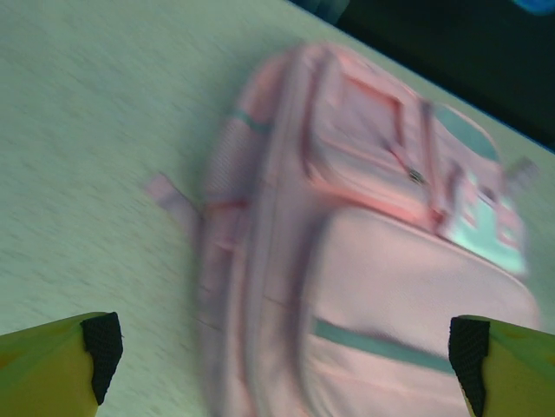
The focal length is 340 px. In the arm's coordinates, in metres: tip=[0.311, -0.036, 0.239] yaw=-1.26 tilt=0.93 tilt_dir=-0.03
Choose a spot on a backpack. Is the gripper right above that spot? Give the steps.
Backpack: pixel (357, 225)
Where the gripper would land: (176, 339)
Offset right in the image ~ 0.103 m
Offset up in the image ~ 0.077 m
Image right, in the arm's axes = (cos(yaw), sin(yaw)) = (cos(-1.26), sin(-1.26)) = (0.306, -0.952)
Image up, in the arm's axes = (-sin(yaw), cos(yaw)) = (0.952, 0.306)
Move = offset right * image right + offset up * image up = 0.103 * (0.306, -0.952) + 0.077 * (0.952, 0.306) = (0.105, -0.074) m
New position = tip + move = (0.311, -0.036) + (0.105, -0.074) = (0.416, -0.110) m
Length of the move = sqrt(0.105**2 + (-0.074)**2) = 0.128 m
Lined up (within 0.02 m)? 0.128 >= 0.02, so no
